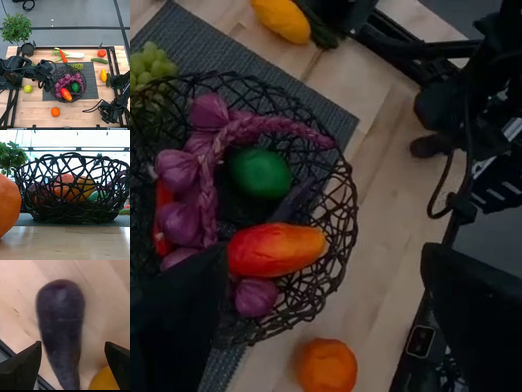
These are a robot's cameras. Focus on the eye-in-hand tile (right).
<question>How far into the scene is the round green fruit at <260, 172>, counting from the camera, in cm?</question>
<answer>43.7 centimeters</answer>
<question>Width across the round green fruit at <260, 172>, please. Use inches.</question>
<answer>3.5 inches</answer>
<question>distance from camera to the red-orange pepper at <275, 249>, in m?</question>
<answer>0.385 meters</answer>
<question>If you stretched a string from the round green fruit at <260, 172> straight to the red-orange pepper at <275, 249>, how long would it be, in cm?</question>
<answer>10.4 centimeters</answer>
